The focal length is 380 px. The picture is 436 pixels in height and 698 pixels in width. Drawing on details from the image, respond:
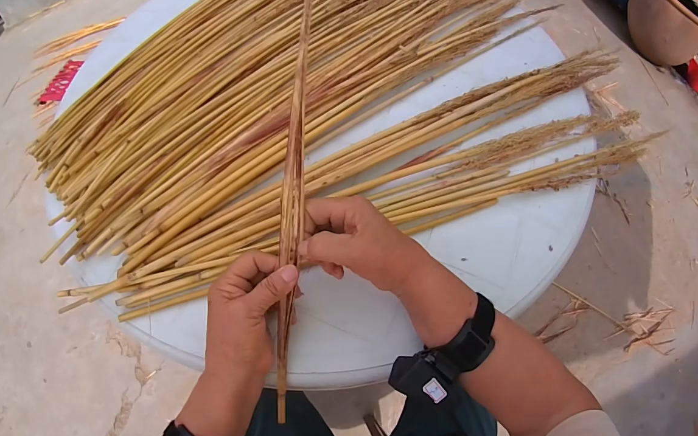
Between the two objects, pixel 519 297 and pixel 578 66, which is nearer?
pixel 519 297

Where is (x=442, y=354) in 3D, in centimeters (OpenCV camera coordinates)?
(8.2, 11.5, 29.8)

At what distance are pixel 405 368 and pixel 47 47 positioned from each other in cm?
288.9

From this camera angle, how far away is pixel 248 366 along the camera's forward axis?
0.28 meters

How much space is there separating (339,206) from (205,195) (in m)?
0.17

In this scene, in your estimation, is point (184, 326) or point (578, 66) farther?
point (578, 66)

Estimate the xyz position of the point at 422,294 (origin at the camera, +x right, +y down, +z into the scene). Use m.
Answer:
(0.060, 0.061, 0.295)

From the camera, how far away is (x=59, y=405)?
824mm

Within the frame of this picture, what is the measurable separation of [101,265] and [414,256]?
1.124 ft

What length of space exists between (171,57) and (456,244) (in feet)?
1.60

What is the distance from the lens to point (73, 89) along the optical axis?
0.51 m

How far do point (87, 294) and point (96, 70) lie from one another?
0.45 metres

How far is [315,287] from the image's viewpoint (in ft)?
1.20

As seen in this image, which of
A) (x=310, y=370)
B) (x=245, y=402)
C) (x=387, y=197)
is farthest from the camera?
(x=387, y=197)

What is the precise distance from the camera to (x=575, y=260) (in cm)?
117.4

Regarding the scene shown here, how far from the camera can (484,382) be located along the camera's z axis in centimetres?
28.9

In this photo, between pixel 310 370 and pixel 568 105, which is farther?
pixel 568 105

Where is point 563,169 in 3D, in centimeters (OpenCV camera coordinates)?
(28.2, -6.6, 43.1)

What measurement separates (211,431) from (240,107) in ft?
1.22

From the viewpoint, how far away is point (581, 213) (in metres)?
0.41

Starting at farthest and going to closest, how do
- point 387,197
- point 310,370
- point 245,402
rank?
1. point 387,197
2. point 310,370
3. point 245,402

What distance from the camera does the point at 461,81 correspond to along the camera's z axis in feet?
1.63

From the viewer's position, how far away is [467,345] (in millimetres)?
288
